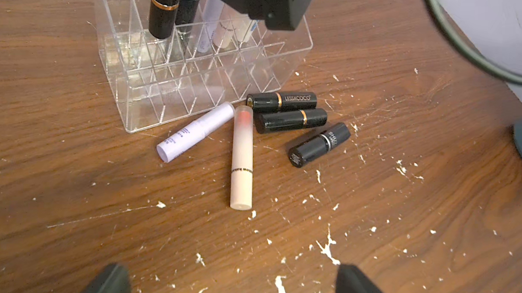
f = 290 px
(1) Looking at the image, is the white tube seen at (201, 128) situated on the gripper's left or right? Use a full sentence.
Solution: For alignment with the white tube seen at (201, 128), the direction of travel is left.
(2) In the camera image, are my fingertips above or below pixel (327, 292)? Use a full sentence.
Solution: The fingertips appear above pixel (327, 292) in the camera image.
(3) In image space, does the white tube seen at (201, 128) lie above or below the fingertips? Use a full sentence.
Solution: In the frame, the white tube seen at (201, 128) is above the fingertips.
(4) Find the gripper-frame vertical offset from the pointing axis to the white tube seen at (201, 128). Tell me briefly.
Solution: Shift 46 mm down.
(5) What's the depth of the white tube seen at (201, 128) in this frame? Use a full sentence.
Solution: In camera coordinates, the white tube seen at (201, 128) has a depth of 261 mm.
